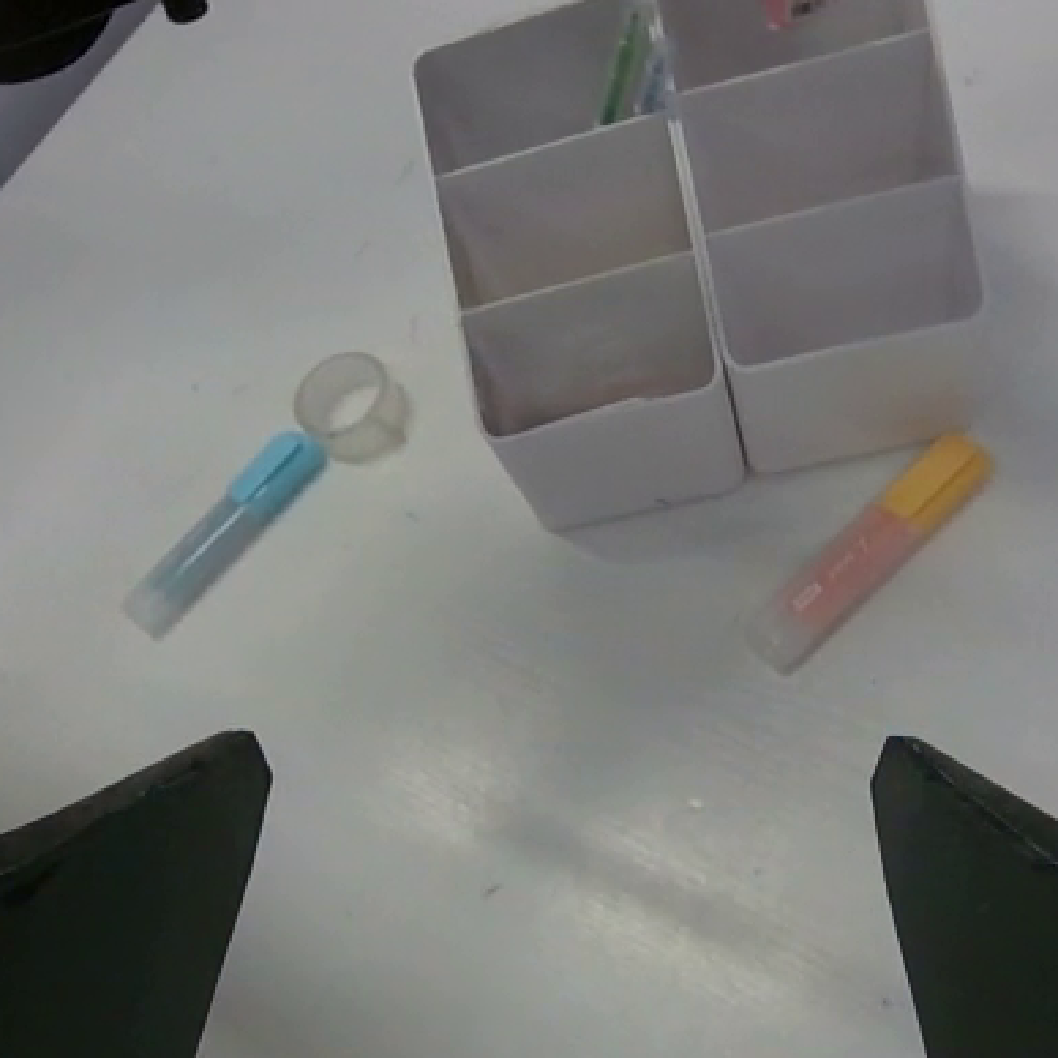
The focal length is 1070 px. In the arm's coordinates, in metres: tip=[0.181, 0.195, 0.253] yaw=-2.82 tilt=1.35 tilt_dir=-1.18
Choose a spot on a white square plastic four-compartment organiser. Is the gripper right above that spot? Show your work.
White square plastic four-compartment organiser: at (710, 290)
Going straight down, the gripper lands at: (798, 999)
Offset right in the image ≈ -0.003 m
Offset up in the image ≈ 0.232 m
Image right, in the arm's axes = (cos(yaw), sin(yaw)) = (cos(-2.82), sin(-2.82)) = (-0.949, -0.316)
Image up, in the arm's axes = (-sin(yaw), cos(yaw)) = (0.316, -0.949)
Move = offset right × image right + offset up × image up = -0.003 × (-0.949, -0.316) + 0.232 × (0.316, -0.949) = (0.076, -0.219) m
New position = tip + move = (0.181, 0.195) + (0.076, -0.219) = (0.257, -0.024) m
Length of the move = √(0.076² + (-0.219)²) = 0.232 m
Lined up (within 0.02 m)? 0.232 ≥ 0.02, so no
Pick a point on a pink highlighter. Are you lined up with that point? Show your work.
Pink highlighter: at (947, 475)
Going straight down, the gripper lands at: (798, 999)
Offset right in the image ≈ 0.072 m
Offset up in the image ≈ 0.185 m
Image right, in the arm's axes = (cos(yaw), sin(yaw)) = (cos(-2.82), sin(-2.82)) = (-0.949, -0.316)
Image up, in the arm's axes = (-sin(yaw), cos(yaw)) = (0.316, -0.949)
Move = offset right × image right + offset up × image up = 0.072 × (-0.949, -0.316) + 0.185 × (0.316, -0.949) = (-0.010, -0.198) m
New position = tip + move = (0.181, 0.195) + (-0.010, -0.198) = (0.171, -0.003) m
Length of the move = √((-0.010)² + (-0.198)²) = 0.198 m
Lined up (within 0.02 m)? 0.198 ≥ 0.02, so no
